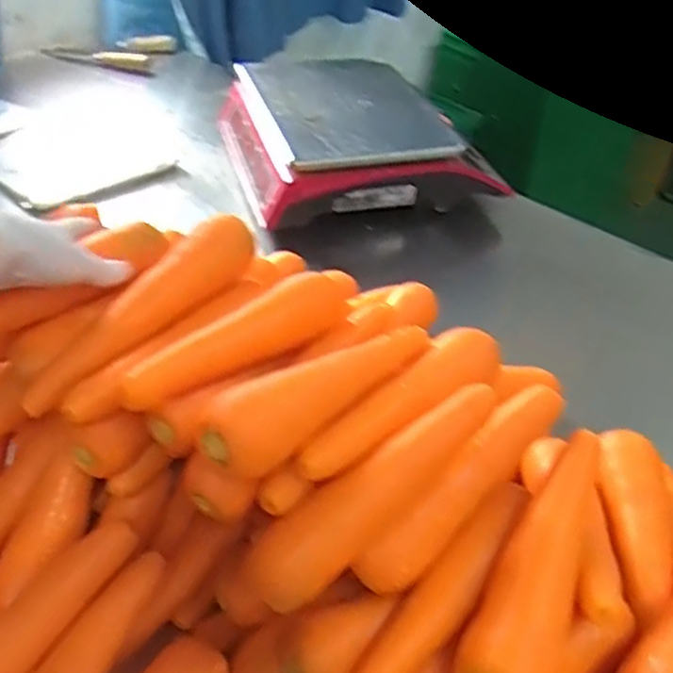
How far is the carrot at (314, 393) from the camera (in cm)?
42.6
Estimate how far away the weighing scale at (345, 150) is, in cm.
93.8
